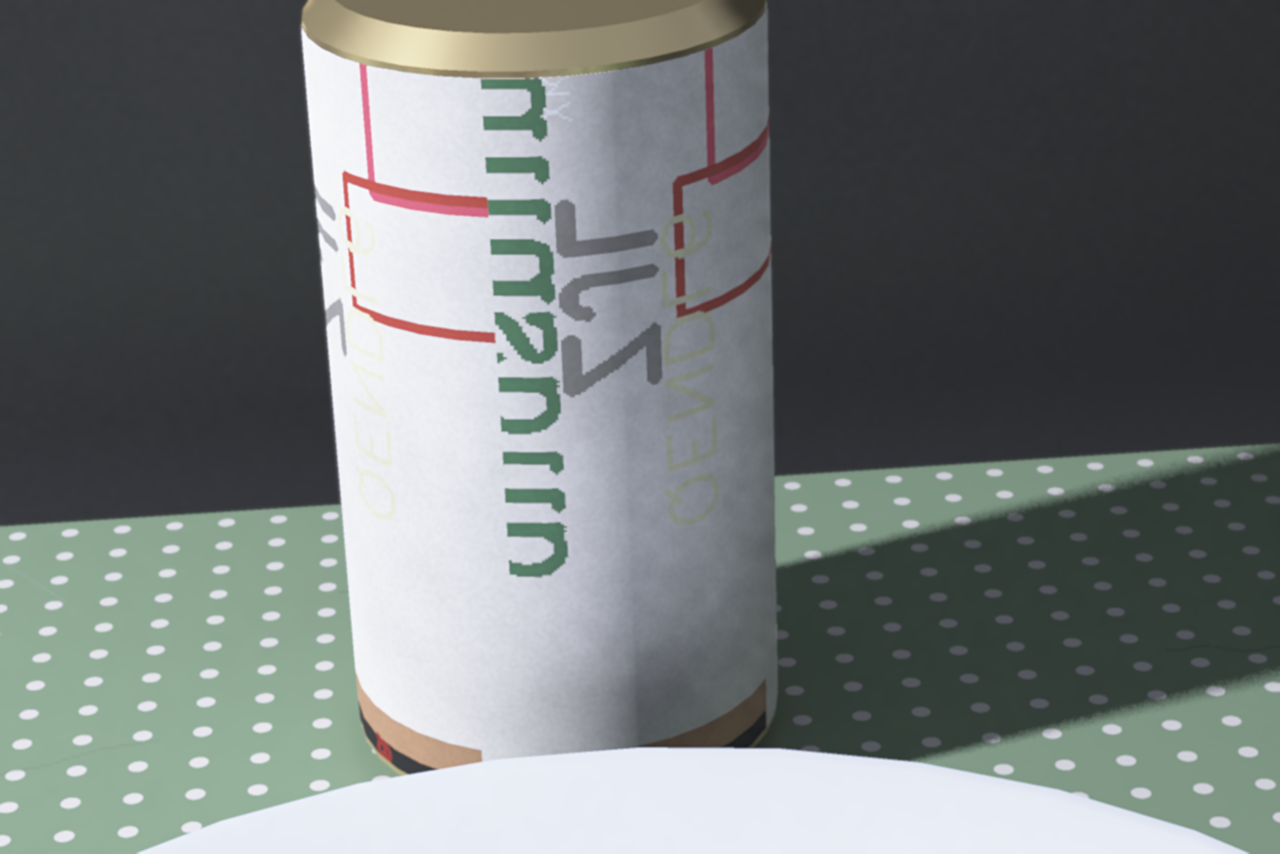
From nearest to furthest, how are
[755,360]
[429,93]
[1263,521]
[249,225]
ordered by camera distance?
1. [429,93]
2. [755,360]
3. [1263,521]
4. [249,225]

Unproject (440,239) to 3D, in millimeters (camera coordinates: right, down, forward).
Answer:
(-27, -26, 391)

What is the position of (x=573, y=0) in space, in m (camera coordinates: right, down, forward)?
(-0.009, -0.058, 0.394)

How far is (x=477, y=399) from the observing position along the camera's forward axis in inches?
15.71

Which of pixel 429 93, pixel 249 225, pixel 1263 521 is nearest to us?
pixel 429 93

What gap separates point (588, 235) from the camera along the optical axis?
38.8cm

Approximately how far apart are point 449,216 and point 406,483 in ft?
0.143

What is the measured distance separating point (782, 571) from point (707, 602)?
83 millimetres

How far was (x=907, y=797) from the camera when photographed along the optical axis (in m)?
0.393

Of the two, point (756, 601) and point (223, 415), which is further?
point (223, 415)

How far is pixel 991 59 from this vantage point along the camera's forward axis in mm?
553

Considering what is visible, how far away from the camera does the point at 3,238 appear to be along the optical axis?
55.1 cm

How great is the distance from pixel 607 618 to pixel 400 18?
0.091 meters

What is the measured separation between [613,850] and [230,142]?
20.6 cm

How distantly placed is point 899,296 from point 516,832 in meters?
0.208

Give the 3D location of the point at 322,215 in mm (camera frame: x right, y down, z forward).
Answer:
(-45, -30, 410)

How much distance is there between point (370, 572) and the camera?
0.425m

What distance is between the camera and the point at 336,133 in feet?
1.302

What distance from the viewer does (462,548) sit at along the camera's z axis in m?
0.410

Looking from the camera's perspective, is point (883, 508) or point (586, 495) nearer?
point (586, 495)

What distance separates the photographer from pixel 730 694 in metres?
0.430

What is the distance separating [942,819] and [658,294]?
0.267 feet
